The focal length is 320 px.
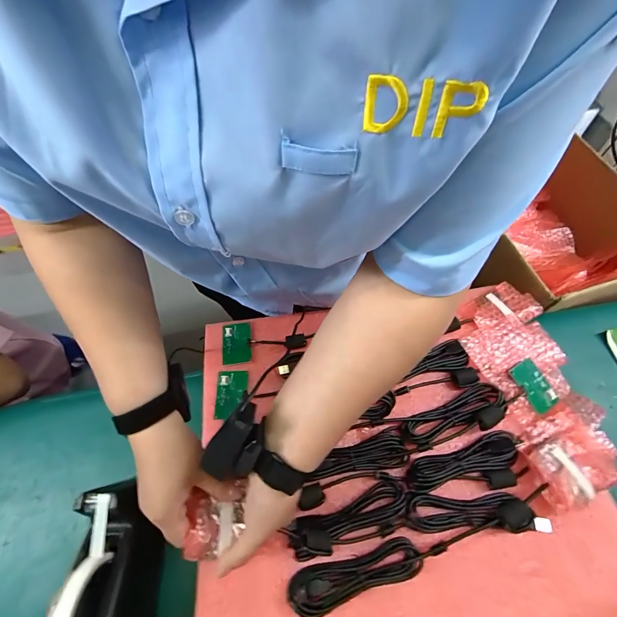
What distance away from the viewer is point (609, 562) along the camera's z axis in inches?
14.14

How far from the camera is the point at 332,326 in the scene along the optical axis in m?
0.30

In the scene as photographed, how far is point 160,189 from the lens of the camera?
7.27 inches

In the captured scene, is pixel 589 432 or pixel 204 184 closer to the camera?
pixel 204 184

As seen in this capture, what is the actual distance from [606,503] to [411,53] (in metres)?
0.53

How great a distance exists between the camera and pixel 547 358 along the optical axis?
1.525 feet

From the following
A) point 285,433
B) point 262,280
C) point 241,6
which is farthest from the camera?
point 262,280

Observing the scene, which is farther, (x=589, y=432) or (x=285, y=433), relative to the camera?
(x=589, y=432)

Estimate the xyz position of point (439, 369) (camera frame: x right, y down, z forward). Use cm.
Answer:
(19.4, 9.0, 48.1)

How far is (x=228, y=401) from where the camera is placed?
1.519 ft

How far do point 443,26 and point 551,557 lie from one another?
510 millimetres

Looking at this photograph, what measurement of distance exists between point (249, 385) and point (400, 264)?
0.31 meters

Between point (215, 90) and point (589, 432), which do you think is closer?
point (215, 90)

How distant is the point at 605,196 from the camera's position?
25.59 inches

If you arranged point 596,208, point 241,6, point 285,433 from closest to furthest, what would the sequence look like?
1. point 241,6
2. point 285,433
3. point 596,208

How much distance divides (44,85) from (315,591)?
18.71 inches

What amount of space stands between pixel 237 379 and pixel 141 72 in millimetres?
390

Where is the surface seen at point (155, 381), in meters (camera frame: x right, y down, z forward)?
(-0.154, 0.073, 0.326)

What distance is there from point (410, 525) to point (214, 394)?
11.85 inches

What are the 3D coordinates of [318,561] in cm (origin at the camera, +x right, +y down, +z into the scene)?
(1.1, 29.2, 37.5)

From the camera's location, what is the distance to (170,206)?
0.627 ft

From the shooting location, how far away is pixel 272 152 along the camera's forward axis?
0.16m

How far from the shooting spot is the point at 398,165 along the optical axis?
15.8cm
